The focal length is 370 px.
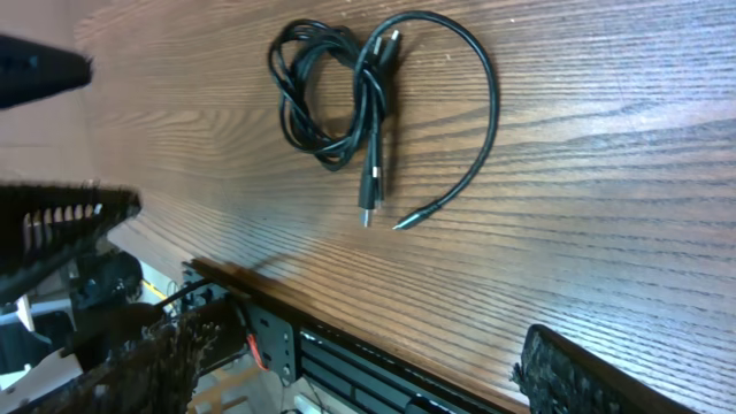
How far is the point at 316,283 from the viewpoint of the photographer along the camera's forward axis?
36.6 cm

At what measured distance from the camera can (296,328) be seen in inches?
14.25

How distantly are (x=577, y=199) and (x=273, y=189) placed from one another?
278 millimetres

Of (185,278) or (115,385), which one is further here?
(185,278)

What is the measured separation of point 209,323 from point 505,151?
32.7 cm

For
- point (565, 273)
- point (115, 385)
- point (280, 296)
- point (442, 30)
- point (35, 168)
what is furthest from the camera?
point (35, 168)

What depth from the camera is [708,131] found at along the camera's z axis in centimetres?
16.7

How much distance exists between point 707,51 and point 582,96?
0.163 ft

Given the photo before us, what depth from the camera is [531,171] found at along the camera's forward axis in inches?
8.64

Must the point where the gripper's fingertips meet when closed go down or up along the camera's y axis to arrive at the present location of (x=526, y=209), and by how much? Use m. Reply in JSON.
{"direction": "up", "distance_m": 0.032}

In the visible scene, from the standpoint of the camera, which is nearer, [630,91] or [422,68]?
[630,91]

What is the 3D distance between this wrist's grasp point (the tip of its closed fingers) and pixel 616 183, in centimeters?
17.1

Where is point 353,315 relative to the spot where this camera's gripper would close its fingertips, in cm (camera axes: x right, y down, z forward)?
(-1.0, 6.6, 24.6)

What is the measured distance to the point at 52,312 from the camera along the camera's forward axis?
3296mm

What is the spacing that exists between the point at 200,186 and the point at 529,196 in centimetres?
41.0

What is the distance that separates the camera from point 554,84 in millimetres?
204

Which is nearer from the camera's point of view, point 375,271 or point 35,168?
point 375,271

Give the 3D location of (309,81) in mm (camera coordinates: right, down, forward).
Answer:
(-48, -108, 324)

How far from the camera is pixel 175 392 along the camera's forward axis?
3.25 inches

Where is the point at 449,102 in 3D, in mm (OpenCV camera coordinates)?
(55, -67, 245)

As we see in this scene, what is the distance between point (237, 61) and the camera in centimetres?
38.6

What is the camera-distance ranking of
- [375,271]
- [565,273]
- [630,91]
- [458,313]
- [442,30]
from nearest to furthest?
[630,91]
[565,273]
[442,30]
[458,313]
[375,271]

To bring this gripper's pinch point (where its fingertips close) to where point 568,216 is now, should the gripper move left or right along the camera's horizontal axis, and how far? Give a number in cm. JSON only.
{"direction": "right", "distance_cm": 11.6}

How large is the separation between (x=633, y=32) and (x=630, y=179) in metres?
0.071

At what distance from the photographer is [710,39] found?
162 mm

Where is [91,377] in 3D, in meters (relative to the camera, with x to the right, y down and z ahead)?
(-0.047, 0.030, 0.063)

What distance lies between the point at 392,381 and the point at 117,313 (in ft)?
0.825
